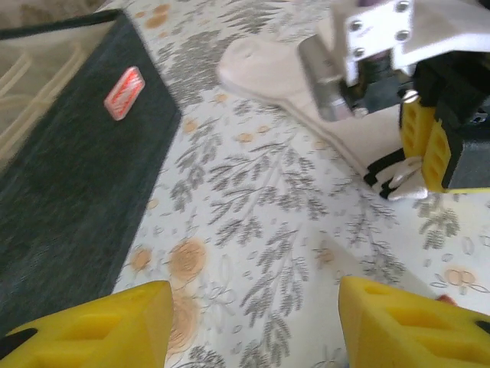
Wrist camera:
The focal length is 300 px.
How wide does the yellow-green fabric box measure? This image doesn't seem to have a yellow-green fabric box in it.
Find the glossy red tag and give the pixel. (123, 92)
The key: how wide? I can't find the key in this picture.
